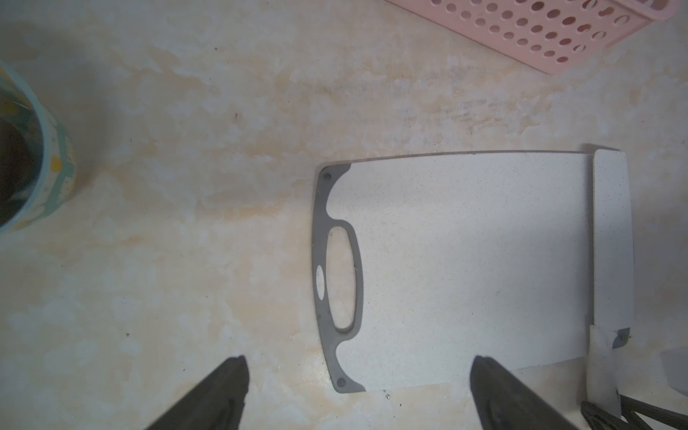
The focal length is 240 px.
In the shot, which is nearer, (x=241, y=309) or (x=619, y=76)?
(x=241, y=309)

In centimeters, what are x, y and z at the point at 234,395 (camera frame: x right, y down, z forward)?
(-4.0, 5.7, 8.3)

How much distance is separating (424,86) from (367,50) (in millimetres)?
62

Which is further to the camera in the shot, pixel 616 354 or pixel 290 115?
pixel 616 354

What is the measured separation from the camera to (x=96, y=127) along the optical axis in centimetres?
19.2

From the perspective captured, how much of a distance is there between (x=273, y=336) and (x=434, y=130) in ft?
0.763

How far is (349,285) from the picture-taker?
0.221 m

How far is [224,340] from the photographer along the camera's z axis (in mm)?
207

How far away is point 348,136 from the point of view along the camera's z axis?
0.220m

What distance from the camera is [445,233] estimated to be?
0.763 ft

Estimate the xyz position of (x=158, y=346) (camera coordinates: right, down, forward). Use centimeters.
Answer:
(-15.8, 9.8, 20.0)

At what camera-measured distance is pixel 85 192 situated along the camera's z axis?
191 millimetres

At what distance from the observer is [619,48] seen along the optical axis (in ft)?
0.864

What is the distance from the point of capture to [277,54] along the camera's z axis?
8.33 inches

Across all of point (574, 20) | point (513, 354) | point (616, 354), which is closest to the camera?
point (574, 20)

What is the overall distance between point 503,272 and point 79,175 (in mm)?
383

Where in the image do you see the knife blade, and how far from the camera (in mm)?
[612,238], 260 mm

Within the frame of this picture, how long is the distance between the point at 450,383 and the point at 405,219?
158 millimetres
